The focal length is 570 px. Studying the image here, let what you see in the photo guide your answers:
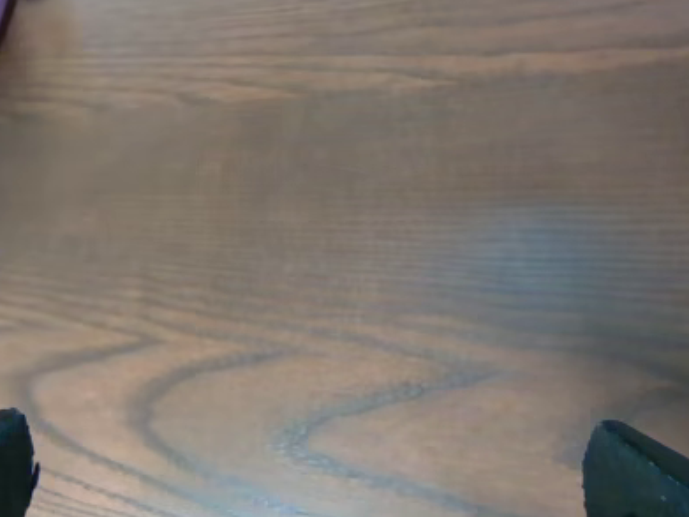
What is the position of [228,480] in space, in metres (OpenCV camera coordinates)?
(-0.061, 0.116, 0.295)

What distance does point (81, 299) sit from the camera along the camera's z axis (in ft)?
1.214

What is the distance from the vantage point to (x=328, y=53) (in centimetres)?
40.1

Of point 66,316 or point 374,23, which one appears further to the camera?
point 374,23

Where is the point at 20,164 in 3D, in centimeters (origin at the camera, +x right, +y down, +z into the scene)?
(-26.3, -7.6, 44.2)

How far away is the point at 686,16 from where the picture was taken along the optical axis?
0.337 metres

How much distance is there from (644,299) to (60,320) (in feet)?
1.123

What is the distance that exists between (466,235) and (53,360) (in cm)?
26.8

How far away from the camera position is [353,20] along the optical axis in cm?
40.7

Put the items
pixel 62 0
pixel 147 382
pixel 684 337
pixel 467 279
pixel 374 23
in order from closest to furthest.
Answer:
pixel 684 337 < pixel 467 279 < pixel 147 382 < pixel 374 23 < pixel 62 0

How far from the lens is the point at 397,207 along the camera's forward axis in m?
0.336

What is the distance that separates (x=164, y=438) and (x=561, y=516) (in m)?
0.203

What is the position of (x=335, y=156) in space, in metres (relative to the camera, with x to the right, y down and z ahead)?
(-0.006, -0.065, 0.363)

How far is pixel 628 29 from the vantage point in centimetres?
34.4

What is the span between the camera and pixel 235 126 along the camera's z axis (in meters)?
0.396

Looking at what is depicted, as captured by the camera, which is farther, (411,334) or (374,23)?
(374,23)

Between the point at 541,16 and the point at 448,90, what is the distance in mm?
75

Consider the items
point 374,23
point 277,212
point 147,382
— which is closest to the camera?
point 147,382

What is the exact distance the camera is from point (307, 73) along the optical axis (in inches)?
15.67

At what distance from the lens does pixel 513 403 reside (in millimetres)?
276

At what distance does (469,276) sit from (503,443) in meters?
0.085

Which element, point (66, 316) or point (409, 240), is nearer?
point (409, 240)

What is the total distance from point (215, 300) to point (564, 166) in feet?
0.696
